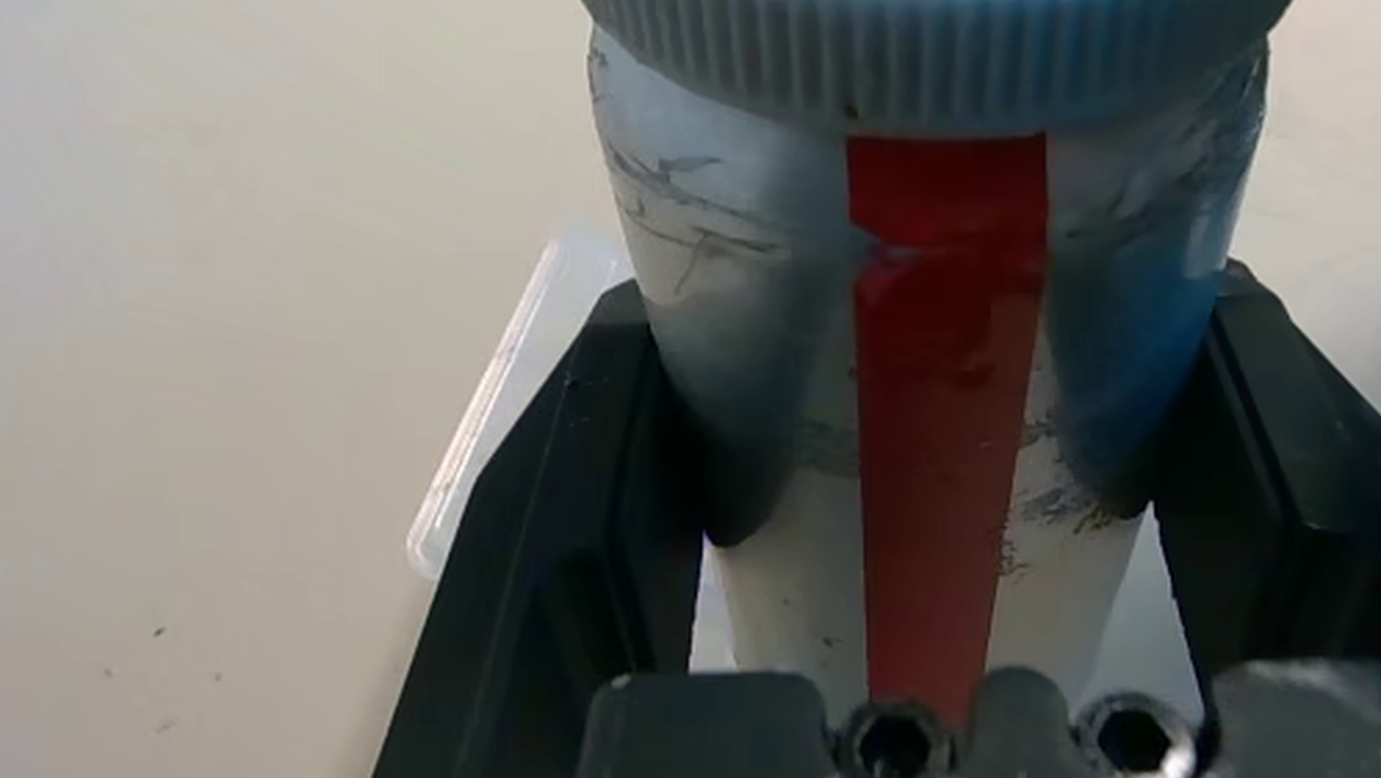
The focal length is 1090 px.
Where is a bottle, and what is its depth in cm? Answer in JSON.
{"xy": [922, 294], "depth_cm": 7.3}
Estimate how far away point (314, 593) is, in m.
0.227
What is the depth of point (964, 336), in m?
0.075
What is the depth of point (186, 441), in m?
0.256
